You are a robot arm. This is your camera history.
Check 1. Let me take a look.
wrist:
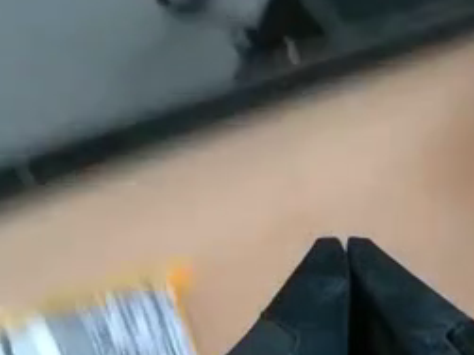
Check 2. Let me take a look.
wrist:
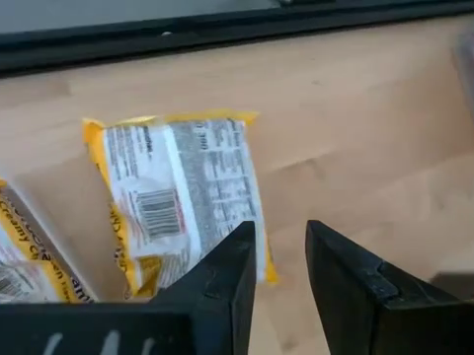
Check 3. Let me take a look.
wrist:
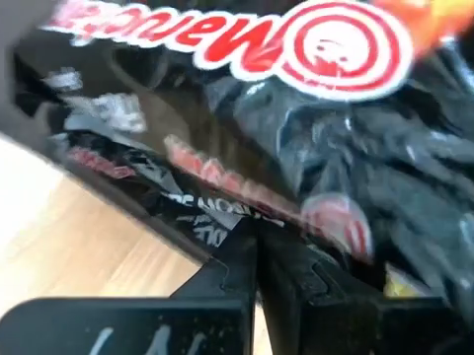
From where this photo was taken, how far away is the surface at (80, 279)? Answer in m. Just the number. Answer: 0.149
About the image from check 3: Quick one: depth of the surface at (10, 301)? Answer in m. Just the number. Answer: 0.137
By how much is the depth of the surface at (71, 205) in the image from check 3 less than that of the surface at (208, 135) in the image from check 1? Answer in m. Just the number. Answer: 0.204
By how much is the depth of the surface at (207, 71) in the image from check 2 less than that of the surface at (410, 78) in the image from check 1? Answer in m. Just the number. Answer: 0.151
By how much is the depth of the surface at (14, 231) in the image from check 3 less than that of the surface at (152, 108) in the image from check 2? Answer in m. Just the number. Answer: 0.108
